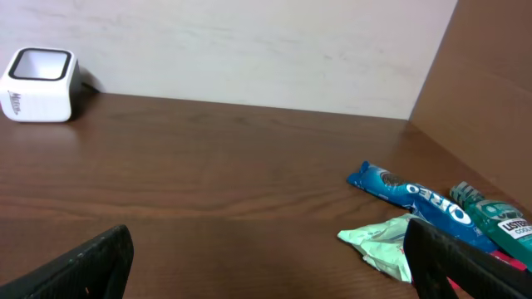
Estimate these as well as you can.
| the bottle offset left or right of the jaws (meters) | 0.311 right |
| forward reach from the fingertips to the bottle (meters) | 0.216 |
